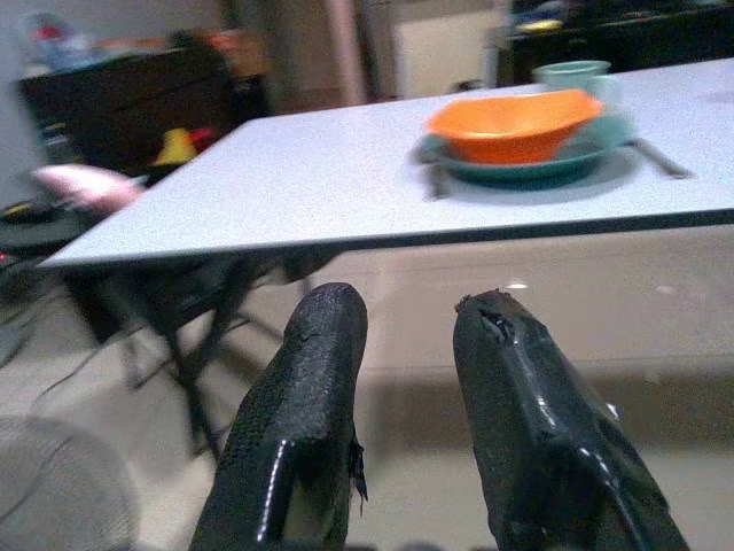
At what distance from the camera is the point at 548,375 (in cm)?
6.7

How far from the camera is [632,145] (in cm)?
57.8

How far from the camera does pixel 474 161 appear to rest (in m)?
0.496

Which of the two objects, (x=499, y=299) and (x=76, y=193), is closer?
(x=499, y=299)

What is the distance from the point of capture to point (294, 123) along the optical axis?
95.4cm

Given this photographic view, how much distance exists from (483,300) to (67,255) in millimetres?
577

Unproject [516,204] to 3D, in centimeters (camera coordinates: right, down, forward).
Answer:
(14.9, -7.4, 47.4)

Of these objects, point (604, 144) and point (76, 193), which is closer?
point (604, 144)

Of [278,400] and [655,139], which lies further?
[655,139]

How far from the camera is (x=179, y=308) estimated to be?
818mm

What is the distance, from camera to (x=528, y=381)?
0.218 ft

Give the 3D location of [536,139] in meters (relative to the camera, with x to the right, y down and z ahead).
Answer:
(0.163, -0.136, 0.458)

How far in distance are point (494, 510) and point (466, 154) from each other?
460 mm

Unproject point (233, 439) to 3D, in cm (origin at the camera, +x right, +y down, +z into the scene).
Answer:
(-1.8, 2.1, 6.1)

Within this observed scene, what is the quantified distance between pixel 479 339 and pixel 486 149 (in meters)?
0.431

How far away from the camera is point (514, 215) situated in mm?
456

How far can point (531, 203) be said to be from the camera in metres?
0.471

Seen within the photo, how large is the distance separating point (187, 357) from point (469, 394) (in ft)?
2.662

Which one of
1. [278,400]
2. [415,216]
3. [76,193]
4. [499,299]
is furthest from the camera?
[76,193]

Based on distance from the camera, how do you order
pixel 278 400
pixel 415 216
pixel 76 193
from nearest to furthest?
pixel 278 400 < pixel 415 216 < pixel 76 193

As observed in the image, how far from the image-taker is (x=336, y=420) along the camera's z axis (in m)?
0.063

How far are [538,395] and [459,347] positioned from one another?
0.032 meters
